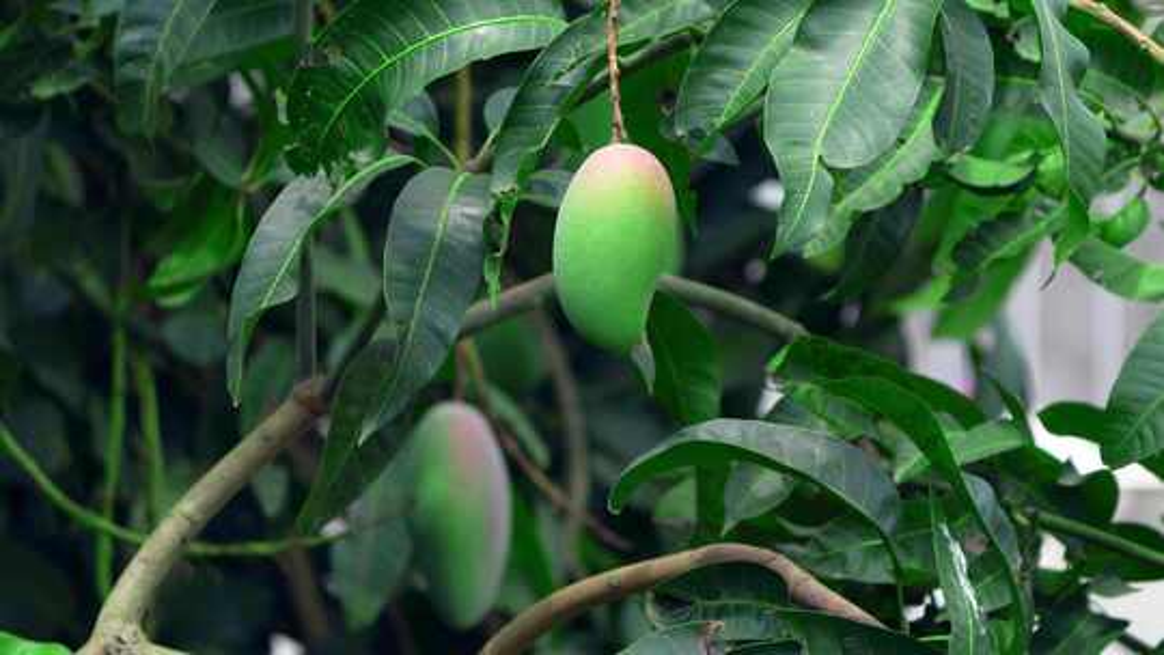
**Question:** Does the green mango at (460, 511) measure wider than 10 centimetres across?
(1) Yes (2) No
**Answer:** 2

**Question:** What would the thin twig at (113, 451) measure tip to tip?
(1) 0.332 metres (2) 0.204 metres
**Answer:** 2

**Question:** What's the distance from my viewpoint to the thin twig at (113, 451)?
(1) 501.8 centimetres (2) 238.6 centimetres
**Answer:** 2

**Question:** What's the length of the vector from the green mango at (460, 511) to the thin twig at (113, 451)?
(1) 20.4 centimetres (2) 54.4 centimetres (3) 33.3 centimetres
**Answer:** 3

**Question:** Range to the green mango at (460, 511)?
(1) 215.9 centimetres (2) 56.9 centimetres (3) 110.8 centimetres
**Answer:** 1

